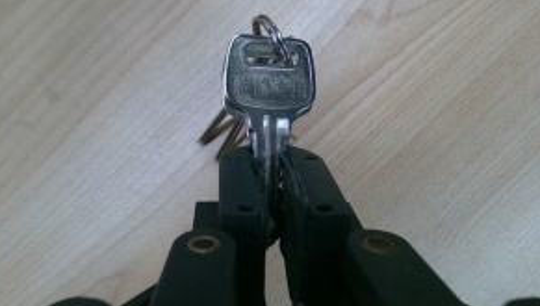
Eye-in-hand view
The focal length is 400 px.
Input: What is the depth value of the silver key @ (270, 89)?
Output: approx. 10.5 centimetres
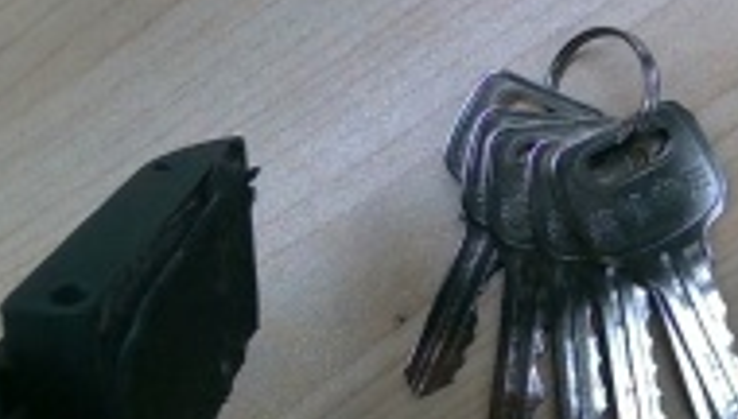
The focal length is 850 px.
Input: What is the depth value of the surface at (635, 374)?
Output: approx. 12.7 centimetres
